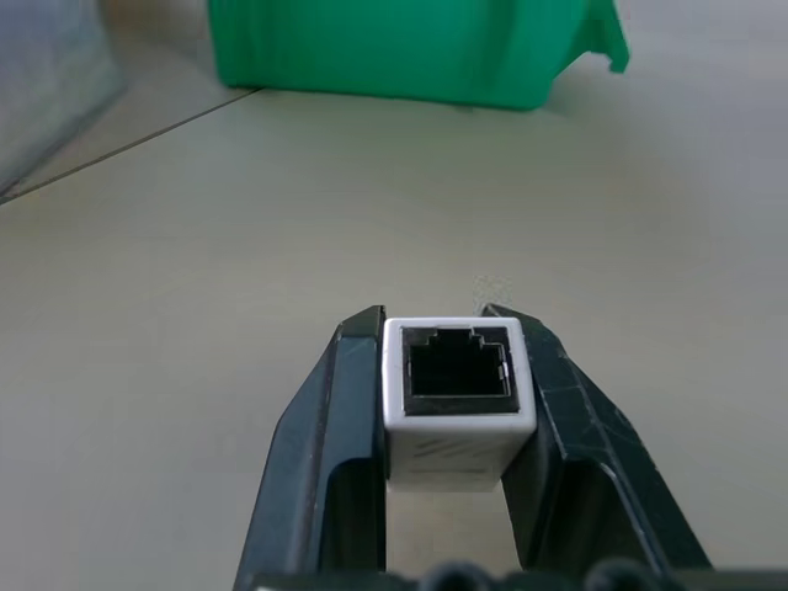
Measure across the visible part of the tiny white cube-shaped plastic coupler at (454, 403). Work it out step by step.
True size ≈ 2.0 cm
Edge pixels: (383, 404), (533, 402)
Size in pixels = sqrt((533 - 383)^2 + (404 - 402)^2) = 150 px
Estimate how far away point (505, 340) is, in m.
0.073
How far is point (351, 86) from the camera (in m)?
0.198
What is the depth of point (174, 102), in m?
0.186
